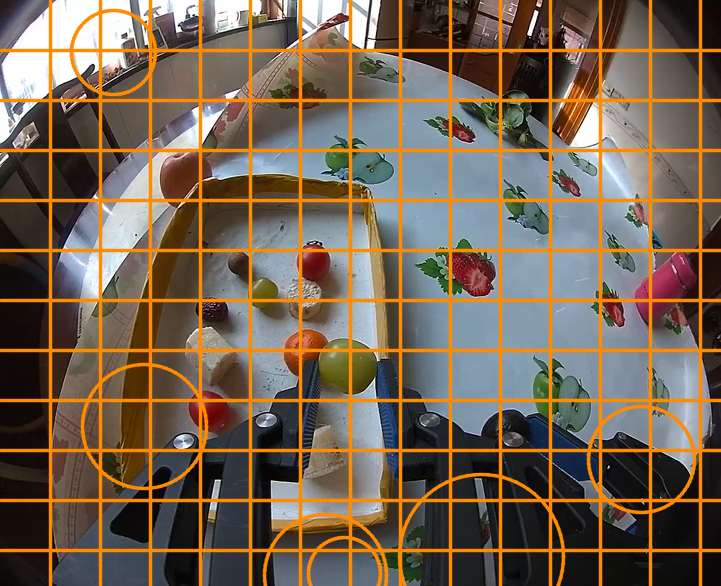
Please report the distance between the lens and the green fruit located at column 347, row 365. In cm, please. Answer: The depth is 11.3 cm.
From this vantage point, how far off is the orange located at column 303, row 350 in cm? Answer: Roughly 18.9 cm.
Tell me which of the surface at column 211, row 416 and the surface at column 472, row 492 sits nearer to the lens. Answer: It's the surface at column 472, row 492.
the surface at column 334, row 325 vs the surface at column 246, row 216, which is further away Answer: The surface at column 246, row 216, it's more distant.
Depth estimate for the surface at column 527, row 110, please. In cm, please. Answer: The camera is 38.0 cm from the surface at column 527, row 110.
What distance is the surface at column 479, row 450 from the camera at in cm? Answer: Close to 6.6 cm.
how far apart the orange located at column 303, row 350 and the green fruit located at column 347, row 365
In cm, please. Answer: Around 8.2 cm.
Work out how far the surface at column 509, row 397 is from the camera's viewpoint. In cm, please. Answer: Looks like 20.8 cm.
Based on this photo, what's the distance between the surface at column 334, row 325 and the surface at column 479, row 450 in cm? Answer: 17.5 cm
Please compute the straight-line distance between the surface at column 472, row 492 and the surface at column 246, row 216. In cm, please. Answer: Best guess: 30.3 cm.
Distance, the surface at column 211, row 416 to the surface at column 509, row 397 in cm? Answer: Close to 24.6 cm.
